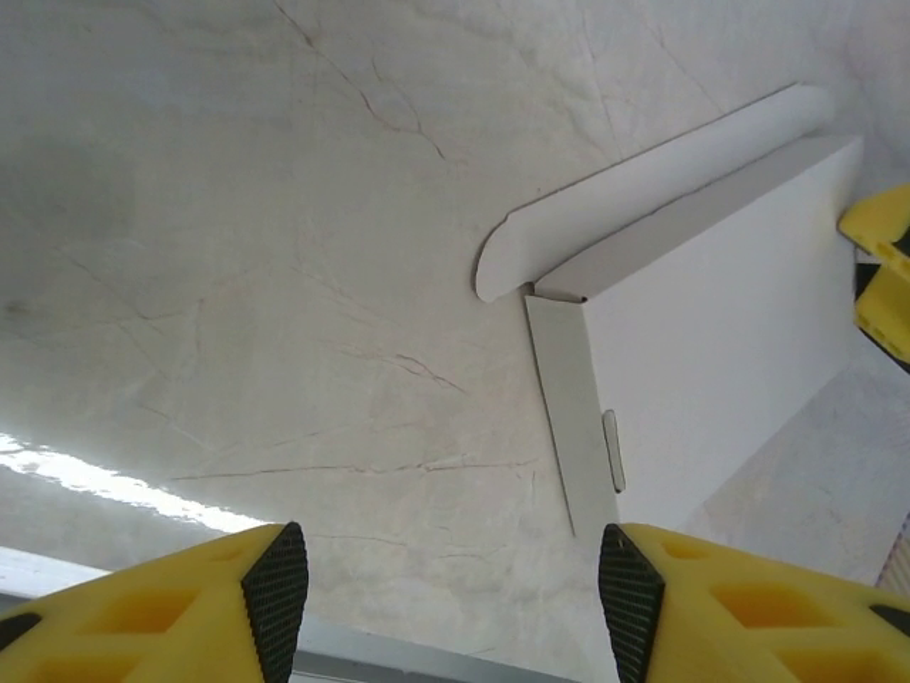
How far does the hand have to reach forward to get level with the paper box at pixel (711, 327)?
14.4 centimeters
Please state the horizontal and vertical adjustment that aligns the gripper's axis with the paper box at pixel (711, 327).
Right: 11.0 centimeters, then down: 2.4 centimeters
